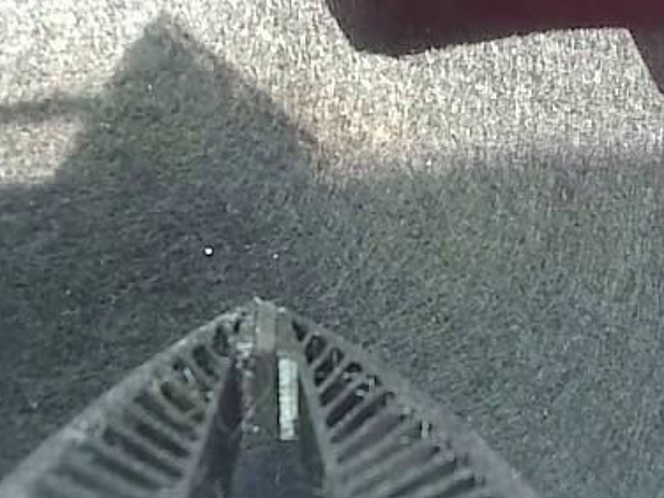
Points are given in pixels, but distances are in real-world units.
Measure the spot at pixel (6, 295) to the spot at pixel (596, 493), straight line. 12.2 cm
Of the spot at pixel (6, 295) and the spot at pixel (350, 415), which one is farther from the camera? the spot at pixel (6, 295)
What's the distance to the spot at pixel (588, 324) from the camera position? 17.3 cm
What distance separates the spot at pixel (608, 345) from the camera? 17.4 cm
